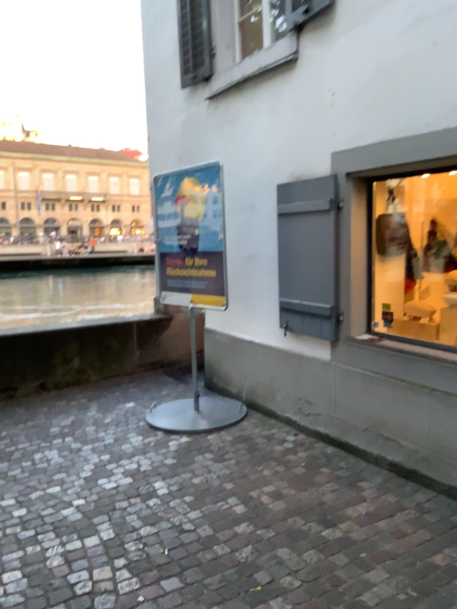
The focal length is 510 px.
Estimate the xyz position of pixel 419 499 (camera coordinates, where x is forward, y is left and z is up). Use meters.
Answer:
(3.06, -1.15, -1.21)

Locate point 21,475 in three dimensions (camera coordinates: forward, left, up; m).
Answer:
(3.64, 1.48, -1.28)

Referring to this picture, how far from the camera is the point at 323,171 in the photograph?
377cm

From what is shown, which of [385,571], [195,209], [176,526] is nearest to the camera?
[385,571]

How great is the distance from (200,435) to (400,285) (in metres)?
2.05

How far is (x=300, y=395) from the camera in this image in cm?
424

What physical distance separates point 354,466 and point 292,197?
2.06 meters

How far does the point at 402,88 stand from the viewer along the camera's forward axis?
10.3 ft

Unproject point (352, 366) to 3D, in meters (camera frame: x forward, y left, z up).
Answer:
(3.70, -0.91, -0.50)

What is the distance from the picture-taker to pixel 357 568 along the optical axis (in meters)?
2.39

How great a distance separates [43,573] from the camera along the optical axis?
2.44 meters

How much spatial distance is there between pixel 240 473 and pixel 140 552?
3.40ft

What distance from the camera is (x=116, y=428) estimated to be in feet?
14.9

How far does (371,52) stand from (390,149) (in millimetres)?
663

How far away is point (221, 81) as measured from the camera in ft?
15.9

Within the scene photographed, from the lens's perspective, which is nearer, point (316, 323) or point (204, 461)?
point (204, 461)

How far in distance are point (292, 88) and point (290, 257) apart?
133 centimetres

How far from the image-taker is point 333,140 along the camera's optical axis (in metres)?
3.66

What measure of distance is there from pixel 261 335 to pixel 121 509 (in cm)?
210

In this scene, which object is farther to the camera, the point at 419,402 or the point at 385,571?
the point at 419,402

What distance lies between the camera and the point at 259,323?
15.5ft

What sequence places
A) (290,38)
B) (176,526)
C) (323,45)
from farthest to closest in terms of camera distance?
(290,38) → (323,45) → (176,526)

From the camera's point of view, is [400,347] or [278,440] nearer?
[400,347]
